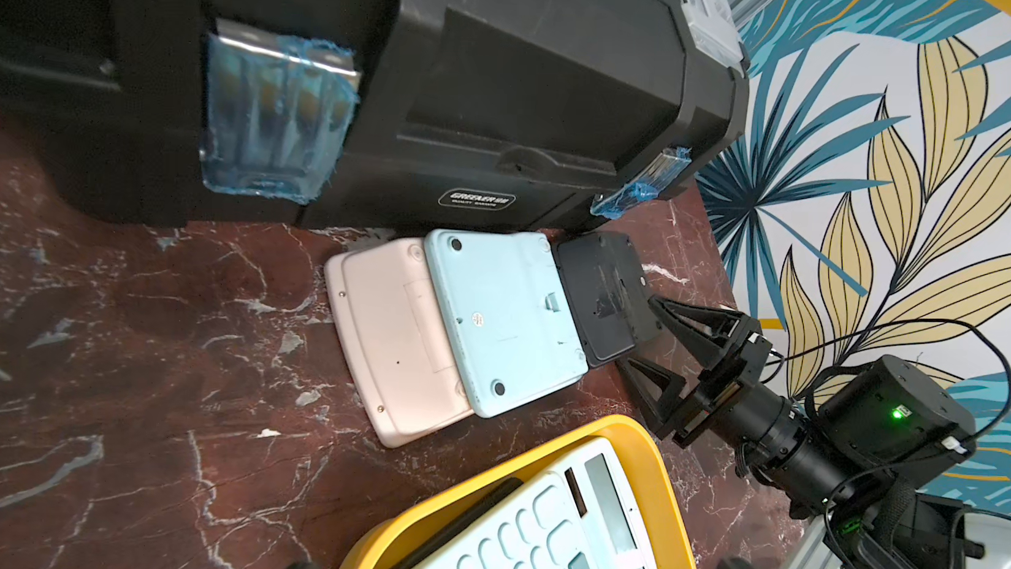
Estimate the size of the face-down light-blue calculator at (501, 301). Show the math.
True size ≈ 11.4 cm
Endpoints: (480, 233), (533, 400)
Size in the image = √((533 - 480)² + (400 - 233)²) = 175 px
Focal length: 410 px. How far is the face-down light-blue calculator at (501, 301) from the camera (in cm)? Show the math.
Depth = focal length × true size / size in the image = 410 × 11.4 / 175 = 26.7 cm
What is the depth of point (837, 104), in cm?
57.3
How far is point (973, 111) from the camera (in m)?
0.480
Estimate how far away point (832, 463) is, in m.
0.320
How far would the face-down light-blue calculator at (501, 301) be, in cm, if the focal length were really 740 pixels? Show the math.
Depth = focal length × true size / size in the image = 740 × 11.4 / 175 = 48.2 cm
